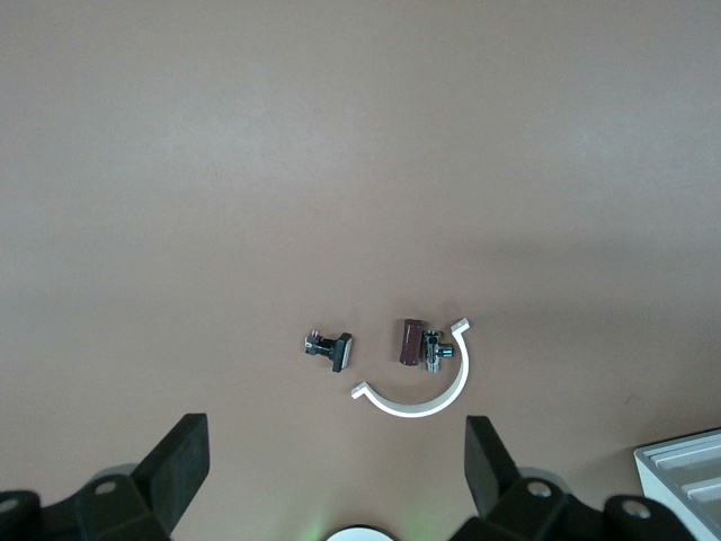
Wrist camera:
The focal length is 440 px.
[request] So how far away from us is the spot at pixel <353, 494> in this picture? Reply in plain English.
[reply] The depth of the spot at pixel <353, 494> is 27.2 inches.
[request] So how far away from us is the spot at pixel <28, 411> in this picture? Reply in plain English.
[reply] The depth of the spot at pixel <28, 411> is 27.5 inches.
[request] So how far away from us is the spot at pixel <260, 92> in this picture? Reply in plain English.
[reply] The depth of the spot at pixel <260, 92> is 22.8 inches.
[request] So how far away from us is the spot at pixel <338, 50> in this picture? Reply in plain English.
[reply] The depth of the spot at pixel <338, 50> is 22.1 inches.
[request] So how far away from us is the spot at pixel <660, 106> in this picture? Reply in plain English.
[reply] The depth of the spot at pixel <660, 106> is 21.7 inches.
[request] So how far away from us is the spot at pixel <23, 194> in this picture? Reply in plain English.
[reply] The depth of the spot at pixel <23, 194> is 24.7 inches.
